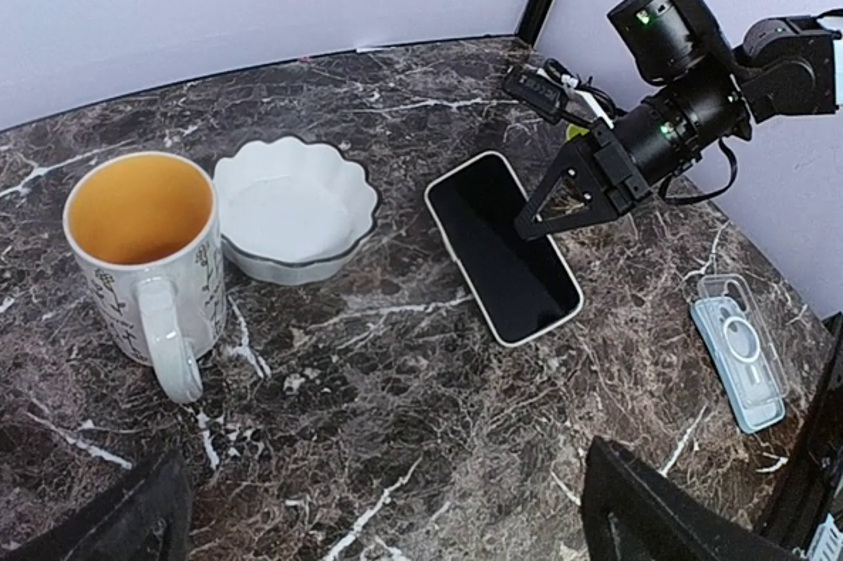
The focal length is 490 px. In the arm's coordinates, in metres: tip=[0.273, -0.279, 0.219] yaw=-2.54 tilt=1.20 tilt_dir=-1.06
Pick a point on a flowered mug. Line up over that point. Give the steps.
Flowered mug: at (140, 216)
Where the gripper would land: (312, 556)
Offset right in the picture ≈ -0.129 m
Offset up in the picture ≈ 0.176 m
Picture right, in the arm's axes = (cos(yaw), sin(yaw)) = (cos(-2.54), sin(-2.54)) = (-0.824, -0.566)
Picture up, in the arm's axes = (-sin(yaw), cos(yaw)) = (0.566, -0.824)
Move = offset right × picture right + offset up × picture up = -0.129 × (-0.824, -0.566) + 0.176 × (0.566, -0.824) = (0.206, -0.072) m
New position = tip + move = (0.273, -0.279) + (0.206, -0.072) = (0.479, -0.351) m
Distance to move = √(0.206² + (-0.072)²) = 0.218 m
Lined up already (within 0.02 m)? 0.218 ≥ 0.02, so no
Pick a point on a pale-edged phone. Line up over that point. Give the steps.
Pale-edged phone: at (522, 283)
Where the gripper would land: (312, 556)
Offset right in the picture ≈ 0.147 m
Offset up in the picture ≈ 0.197 m
Picture right, in the arm's axes = (cos(yaw), sin(yaw)) = (cos(-2.54), sin(-2.54)) = (-0.824, -0.566)
Picture up, in the arm's axes = (-sin(yaw), cos(yaw)) = (0.566, -0.824)
Move = offset right × picture right + offset up × picture up = 0.147 × (-0.824, -0.566) + 0.197 × (0.566, -0.824) = (-0.010, -0.246) m
New position = tip + move = (0.273, -0.279) + (-0.010, -0.246) = (0.263, -0.525) m
Distance to move = √((-0.010)² + (-0.246)²) = 0.246 m
Lined up already (within 0.02 m)? 0.246 ≥ 0.02, so no
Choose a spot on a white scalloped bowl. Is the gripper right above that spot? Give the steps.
White scalloped bowl: at (297, 205)
Where the gripper would land: (312, 556)
Offset right in the picture ≈ -0.032 m
Offset up in the picture ≈ 0.272 m
Picture right, in the arm's axes = (cos(yaw), sin(yaw)) = (cos(-2.54), sin(-2.54)) = (-0.824, -0.566)
Picture up, in the arm's axes = (-sin(yaw), cos(yaw)) = (0.566, -0.824)
Move = offset right × picture right + offset up × picture up = -0.032 × (-0.824, -0.566) + 0.272 × (0.566, -0.824) = (0.180, -0.206) m
New position = tip + move = (0.273, -0.279) + (0.180, -0.206) = (0.453, -0.485) m
Distance to move = √(0.180² + (-0.206)²) = 0.274 m
Lined up (within 0.02 m)? 0.274 ≥ 0.02, so no
